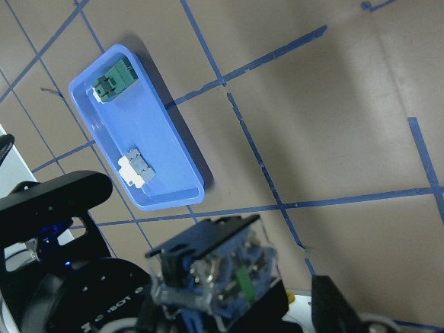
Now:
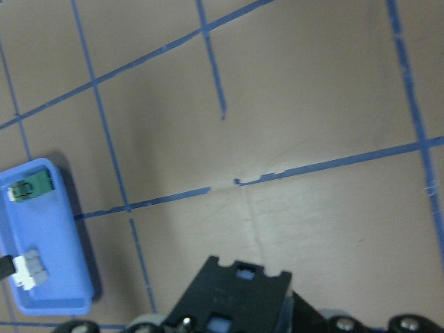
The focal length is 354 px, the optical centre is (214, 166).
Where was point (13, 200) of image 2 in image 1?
[100, 100]
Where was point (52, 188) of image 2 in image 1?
[135, 78]
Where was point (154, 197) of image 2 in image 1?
[251, 60]
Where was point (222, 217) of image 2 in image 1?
[347, 63]
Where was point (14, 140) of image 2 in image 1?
[81, 35]
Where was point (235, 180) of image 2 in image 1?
[363, 5]
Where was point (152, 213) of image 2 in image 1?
[253, 80]
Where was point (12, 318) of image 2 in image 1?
[132, 216]
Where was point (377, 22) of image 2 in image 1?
out of view
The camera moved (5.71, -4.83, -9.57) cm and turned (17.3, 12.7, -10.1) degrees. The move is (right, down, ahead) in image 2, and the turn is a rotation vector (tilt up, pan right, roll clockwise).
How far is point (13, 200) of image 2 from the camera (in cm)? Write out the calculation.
In image 1: (100, 100)
Lens distortion: small
Without the rotation = (100, 100) rotated by (-17.3, -12.7, 10.1) degrees = (14, 179)
Disparity in y = 179 - 200 = -21 px
Pixels from centre = 179 - 166 = 13 px
Depth = (focal length · move down - pixels from centre · move ahead) / disparity = (354 · (-4.83) - 13 · (-9.57)) / (-21) = (-1709.82 - (-124.41)) / (-21) = -1585.41 / (-21) = 75.5 cm
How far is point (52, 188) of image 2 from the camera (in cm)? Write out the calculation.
In image 1: (135, 78)
Lens distortion: small
Without the rotation = (135, 78) rotated by (-17.3, -12.7, 10.1) degrees = (60, 164)
Disparity in y = 164 - 188 = -24 px
Pixels from centre = 164 - 166 = -2 px
Depth = (focal length · move down - pixels from centre · move ahead) / disparity = (354 · (-4.83) - (-2) · (-9.57)) / (-24) = (-1709.82 - 19.14) / (-24) = -1728.96 / (-24) = 72.0 cm
